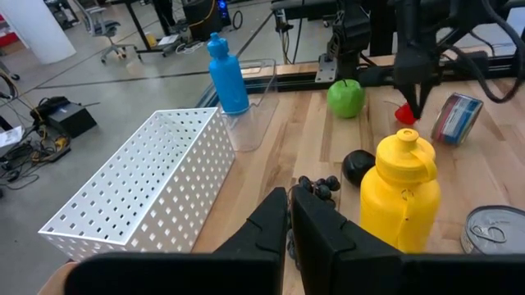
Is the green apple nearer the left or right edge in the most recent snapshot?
right
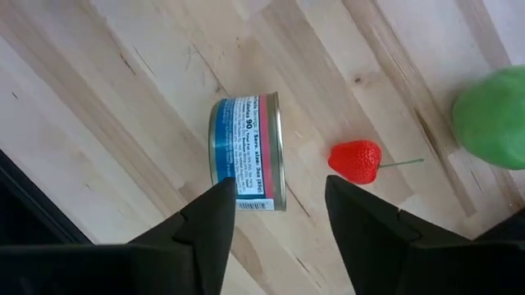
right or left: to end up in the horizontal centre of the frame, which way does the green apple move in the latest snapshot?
left
